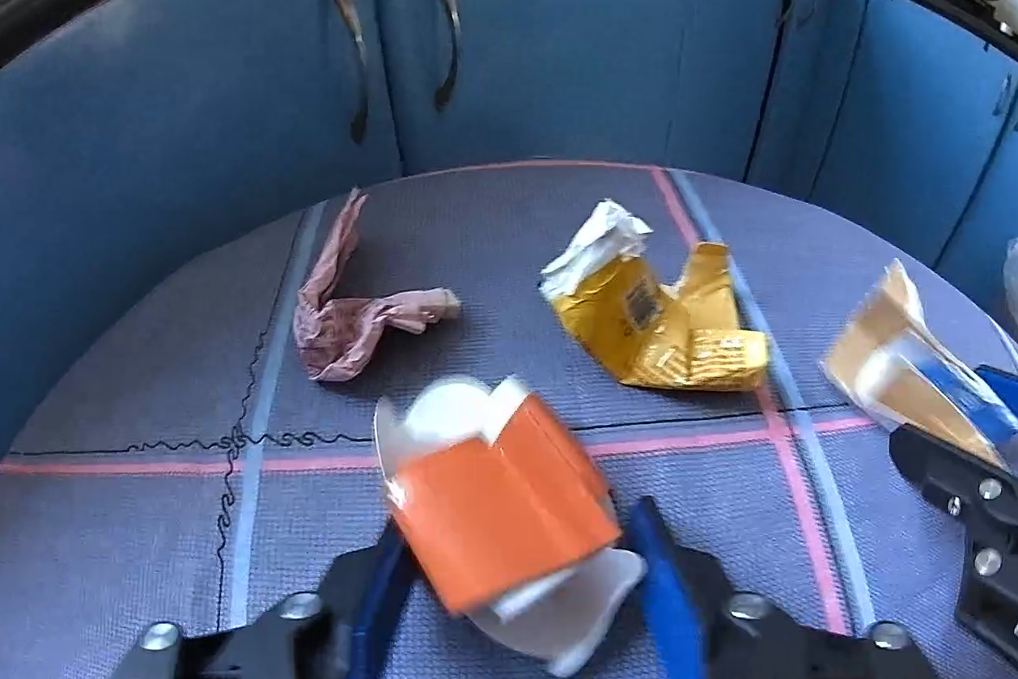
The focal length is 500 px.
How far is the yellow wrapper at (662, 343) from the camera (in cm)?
15.2
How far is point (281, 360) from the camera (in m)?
0.160
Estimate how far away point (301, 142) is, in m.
0.234
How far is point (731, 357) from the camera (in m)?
0.141
